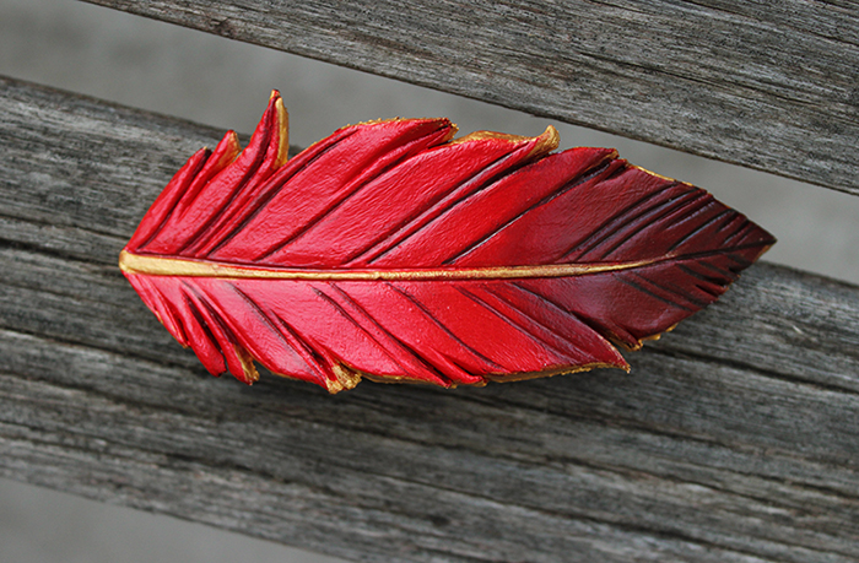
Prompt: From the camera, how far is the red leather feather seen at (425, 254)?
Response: 9.3 centimetres, roughly.

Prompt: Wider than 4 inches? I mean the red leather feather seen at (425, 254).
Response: No.

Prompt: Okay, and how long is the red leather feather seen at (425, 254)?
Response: It measures roughly 10.9 centimetres.

